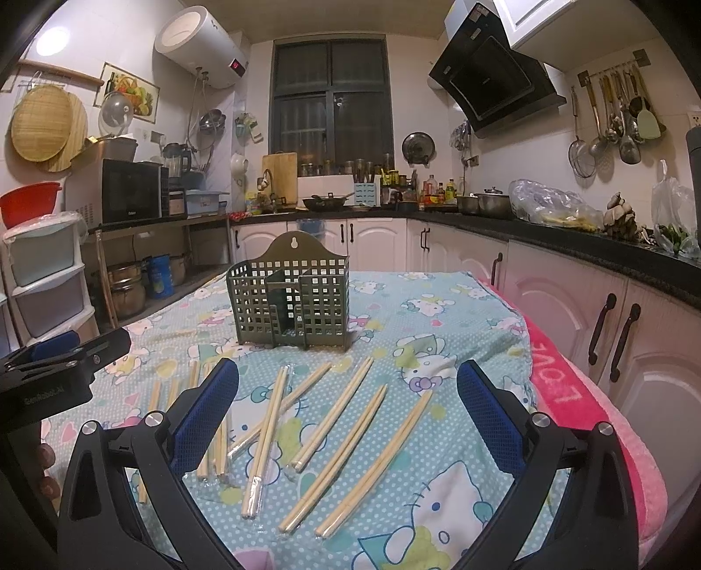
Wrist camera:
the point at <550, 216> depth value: 47.0 cm.
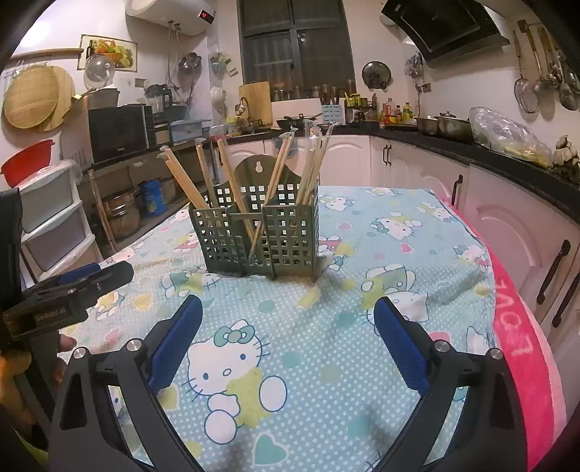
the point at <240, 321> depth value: 24.6 cm.
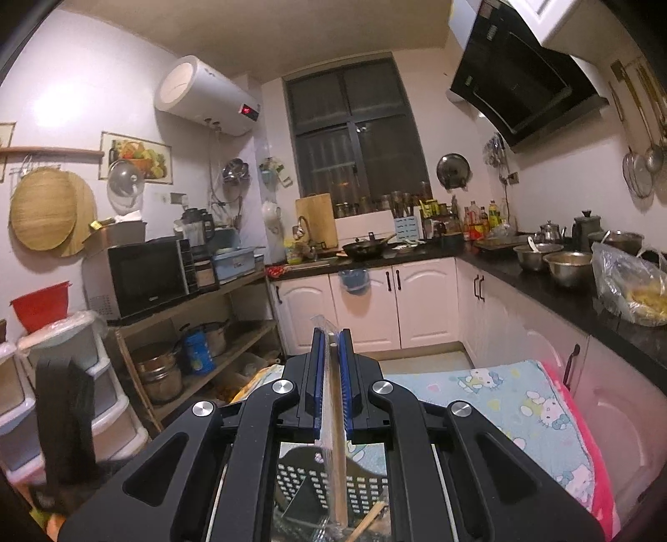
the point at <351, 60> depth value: 190.8 cm.
